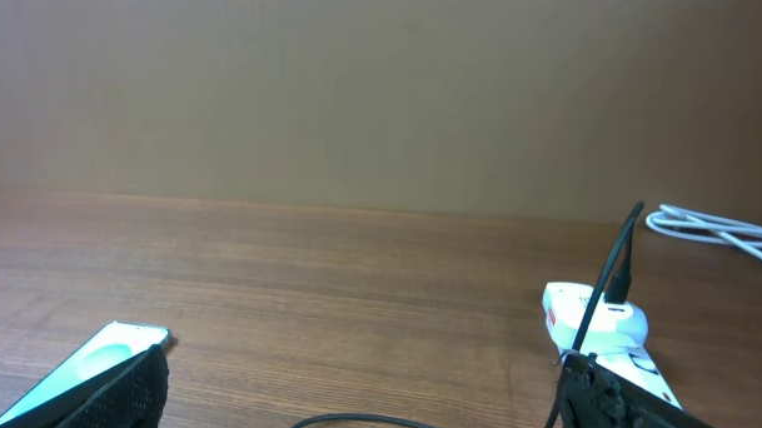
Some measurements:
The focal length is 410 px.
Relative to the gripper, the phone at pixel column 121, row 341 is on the left.
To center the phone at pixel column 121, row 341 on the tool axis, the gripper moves 21.8cm left and 17.4cm down.
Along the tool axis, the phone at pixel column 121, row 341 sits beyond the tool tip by 21.0cm.
